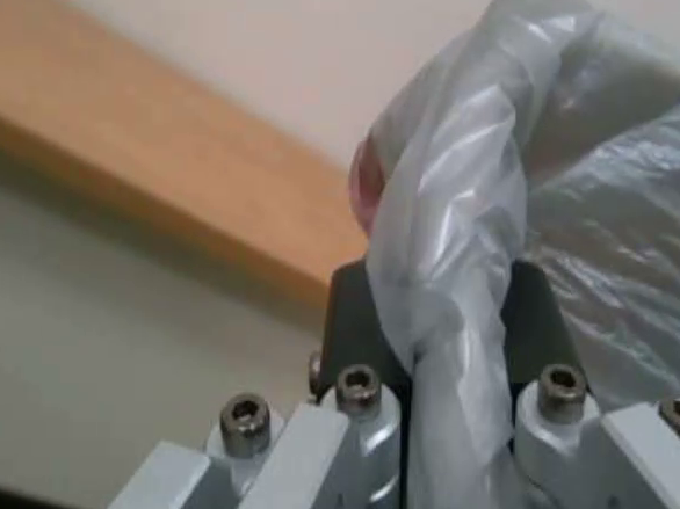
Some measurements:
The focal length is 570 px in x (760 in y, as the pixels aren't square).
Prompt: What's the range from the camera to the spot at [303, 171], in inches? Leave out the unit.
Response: 21.5

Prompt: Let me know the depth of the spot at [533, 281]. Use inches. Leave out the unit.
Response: 4.7

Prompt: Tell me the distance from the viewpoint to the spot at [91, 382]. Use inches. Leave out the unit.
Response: 12.7

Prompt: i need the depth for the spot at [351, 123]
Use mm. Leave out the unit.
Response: 661

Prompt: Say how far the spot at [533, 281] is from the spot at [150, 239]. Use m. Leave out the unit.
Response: 0.233

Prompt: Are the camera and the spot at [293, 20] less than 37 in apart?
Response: yes

